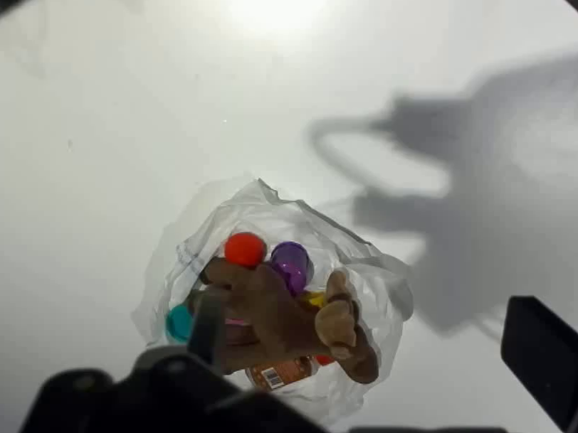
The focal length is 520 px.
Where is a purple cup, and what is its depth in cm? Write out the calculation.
Position in the image: (290, 259)
Edges: (280, 244), (306, 284)
Apparent size = sqrt((306 - 280)**2 + (284 - 244)**2) = 48 px
True size ~ 5.5 cm
Depth = focal length * true size / apparent size = 520 * 5.5 / 48 = 59.6 cm
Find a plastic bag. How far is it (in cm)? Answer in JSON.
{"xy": [324, 396], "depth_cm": 68.3}
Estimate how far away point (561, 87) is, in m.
0.518
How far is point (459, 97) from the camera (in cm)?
53.5
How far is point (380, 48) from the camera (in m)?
0.527
